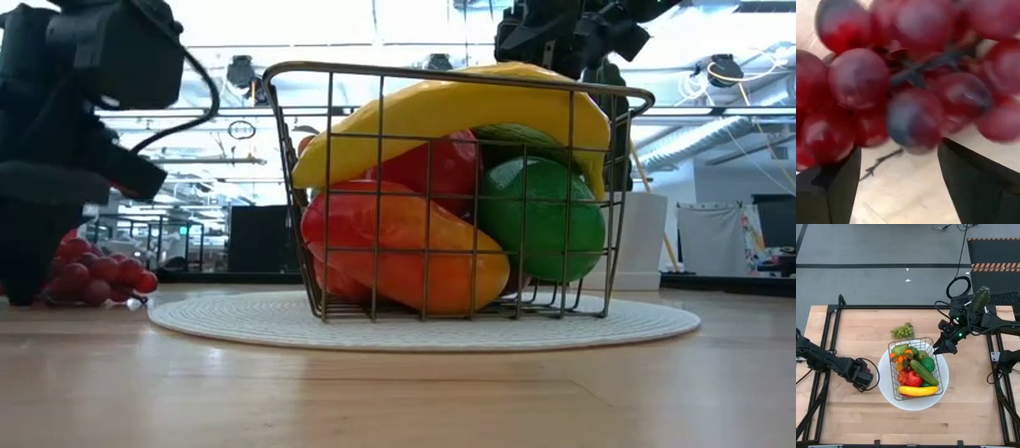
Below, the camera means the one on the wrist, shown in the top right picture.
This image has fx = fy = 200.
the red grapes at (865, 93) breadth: 2 cm
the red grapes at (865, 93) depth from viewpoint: 7 cm
